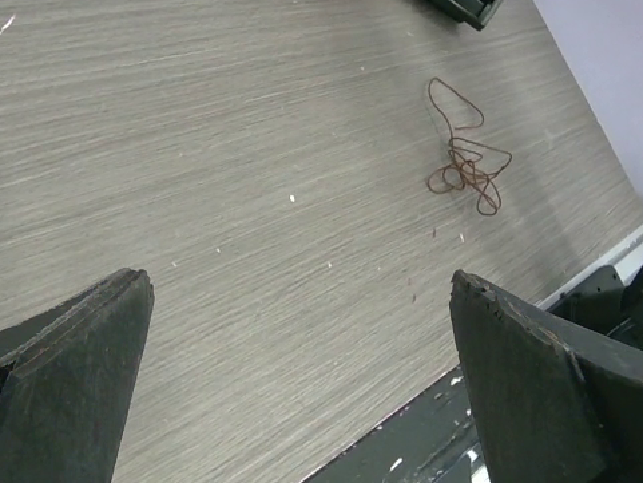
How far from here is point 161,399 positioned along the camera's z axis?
0.338 metres

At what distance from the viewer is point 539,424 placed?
0.315ft

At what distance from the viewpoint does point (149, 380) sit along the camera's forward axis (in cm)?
33.7

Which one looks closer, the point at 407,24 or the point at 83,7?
the point at 83,7

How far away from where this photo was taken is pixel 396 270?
46.5cm

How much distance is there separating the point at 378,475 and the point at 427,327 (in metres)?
0.129

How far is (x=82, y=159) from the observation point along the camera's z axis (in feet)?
1.158

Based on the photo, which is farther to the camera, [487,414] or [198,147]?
[198,147]

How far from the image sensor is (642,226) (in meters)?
0.699

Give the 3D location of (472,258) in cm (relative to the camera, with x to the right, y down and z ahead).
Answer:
(14.8, 1.7, 51.8)

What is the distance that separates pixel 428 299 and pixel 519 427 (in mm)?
374

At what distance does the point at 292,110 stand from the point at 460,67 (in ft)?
0.813

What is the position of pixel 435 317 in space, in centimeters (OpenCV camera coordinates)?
(10.1, 6.7, 47.2)

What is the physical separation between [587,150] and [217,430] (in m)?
0.588

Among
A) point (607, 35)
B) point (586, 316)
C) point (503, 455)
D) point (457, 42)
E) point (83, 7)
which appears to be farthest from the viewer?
point (607, 35)

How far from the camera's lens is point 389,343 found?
44.0 cm

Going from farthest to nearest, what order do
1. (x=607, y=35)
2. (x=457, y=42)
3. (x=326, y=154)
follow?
(x=607, y=35), (x=457, y=42), (x=326, y=154)

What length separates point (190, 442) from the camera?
0.340 meters

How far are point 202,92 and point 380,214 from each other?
0.186 meters

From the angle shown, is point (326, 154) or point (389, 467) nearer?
point (389, 467)

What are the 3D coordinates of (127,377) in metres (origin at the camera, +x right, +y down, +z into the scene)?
(-0.048, 0.033, 0.129)

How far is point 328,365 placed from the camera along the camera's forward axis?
0.405 metres

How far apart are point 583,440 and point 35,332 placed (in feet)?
0.308
